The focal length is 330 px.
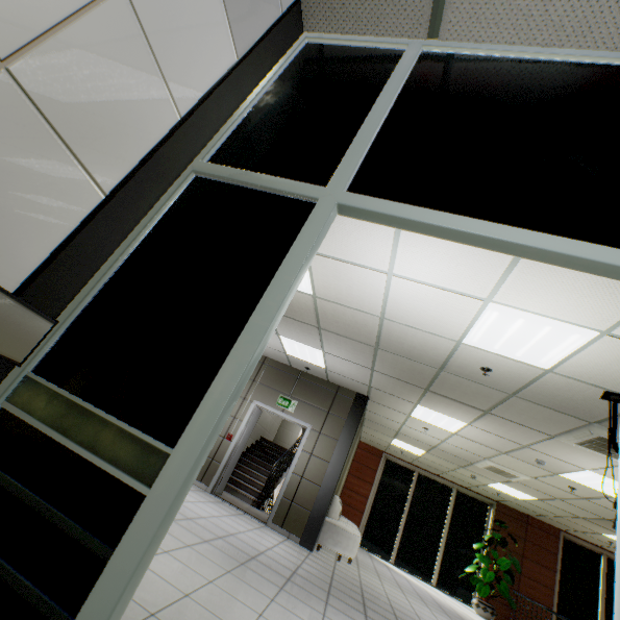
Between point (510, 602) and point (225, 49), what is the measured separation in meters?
13.5

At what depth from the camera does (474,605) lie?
9.60 m

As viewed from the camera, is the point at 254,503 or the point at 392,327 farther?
the point at 254,503

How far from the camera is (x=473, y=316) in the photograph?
3689 millimetres

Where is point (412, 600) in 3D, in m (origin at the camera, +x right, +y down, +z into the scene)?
(2.04, 5.80, 6.58)

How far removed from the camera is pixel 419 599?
23.3 ft

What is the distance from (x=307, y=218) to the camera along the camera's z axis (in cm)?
133

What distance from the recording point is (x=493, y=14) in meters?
1.68

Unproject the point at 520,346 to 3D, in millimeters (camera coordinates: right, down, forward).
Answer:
(2362, 411, 3791)

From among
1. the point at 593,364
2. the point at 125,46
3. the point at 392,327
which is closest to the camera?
the point at 125,46

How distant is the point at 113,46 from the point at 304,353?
6299 mm

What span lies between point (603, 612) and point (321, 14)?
16.2 meters

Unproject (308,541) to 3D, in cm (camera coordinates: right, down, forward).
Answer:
(-2, 454, 644)

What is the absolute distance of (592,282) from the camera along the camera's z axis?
2.72 metres

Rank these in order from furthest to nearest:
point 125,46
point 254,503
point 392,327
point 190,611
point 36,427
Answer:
point 254,503 > point 392,327 > point 190,611 > point 125,46 > point 36,427

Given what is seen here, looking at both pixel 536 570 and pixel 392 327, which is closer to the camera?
pixel 392 327

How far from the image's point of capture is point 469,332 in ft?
13.1

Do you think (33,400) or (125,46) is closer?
(33,400)

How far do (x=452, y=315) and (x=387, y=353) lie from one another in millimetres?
1745

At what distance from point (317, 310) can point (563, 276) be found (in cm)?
310

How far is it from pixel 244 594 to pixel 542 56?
4346 mm

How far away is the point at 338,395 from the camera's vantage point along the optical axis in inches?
310

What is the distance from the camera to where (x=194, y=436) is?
0.91m
